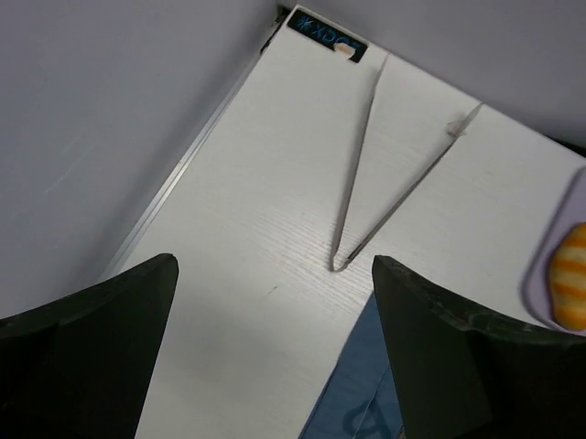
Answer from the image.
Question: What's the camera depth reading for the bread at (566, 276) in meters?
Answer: 0.401 m

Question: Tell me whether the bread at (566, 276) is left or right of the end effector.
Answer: Right

